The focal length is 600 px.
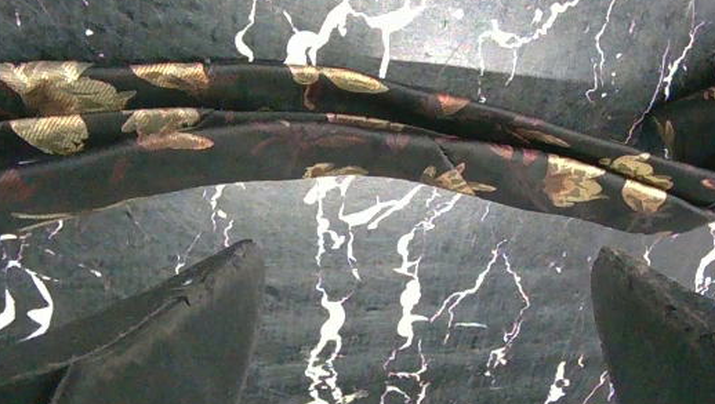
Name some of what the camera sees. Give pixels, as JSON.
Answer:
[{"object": "tie", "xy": [414, 145]}]

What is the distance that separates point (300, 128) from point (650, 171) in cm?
12.4

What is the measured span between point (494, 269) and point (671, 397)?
0.550 ft

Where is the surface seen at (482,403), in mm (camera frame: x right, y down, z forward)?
(64, 102, 299)

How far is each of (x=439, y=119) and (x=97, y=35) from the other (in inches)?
4.20

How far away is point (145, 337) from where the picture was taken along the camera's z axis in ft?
0.306

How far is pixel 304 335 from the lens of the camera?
25.0 cm

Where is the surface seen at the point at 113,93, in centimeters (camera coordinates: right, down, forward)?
(-7.0, -3.2, 18.2)

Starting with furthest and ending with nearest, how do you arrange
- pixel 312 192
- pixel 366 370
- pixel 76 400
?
pixel 366 370 → pixel 312 192 → pixel 76 400

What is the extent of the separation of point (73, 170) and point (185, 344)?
8.8 centimetres

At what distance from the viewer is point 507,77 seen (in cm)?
22.0

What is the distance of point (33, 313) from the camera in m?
0.217

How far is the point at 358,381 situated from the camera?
10.61 inches

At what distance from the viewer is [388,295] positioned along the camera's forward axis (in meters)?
0.252

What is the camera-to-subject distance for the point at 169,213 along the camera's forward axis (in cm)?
21.2

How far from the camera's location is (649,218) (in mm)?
220

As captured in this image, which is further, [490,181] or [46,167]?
[490,181]

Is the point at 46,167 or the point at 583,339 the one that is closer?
the point at 46,167
